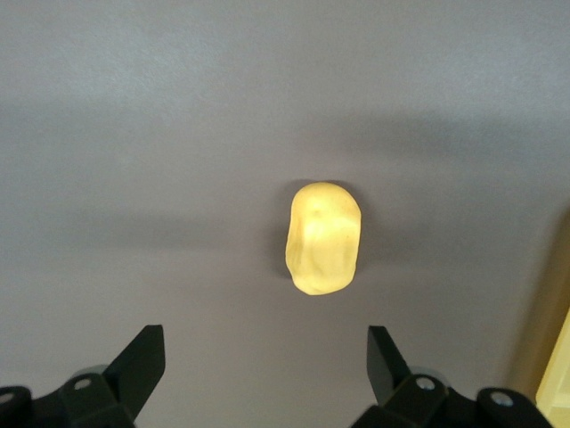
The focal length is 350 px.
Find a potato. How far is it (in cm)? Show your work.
Location: (323, 238)
Opposite edges: (316, 295), (330, 182)
Apparent size = √((330 − 316)² + (295 − 182)²) = 114 px
Actual size ≈ 8.7 cm
Distance from the camera = focal length × actual size ÷ apparent size = 350 × 8.7 ÷ 114 = 26.7 cm
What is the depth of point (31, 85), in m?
0.257
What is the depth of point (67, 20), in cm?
24.2
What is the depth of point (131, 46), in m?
0.246
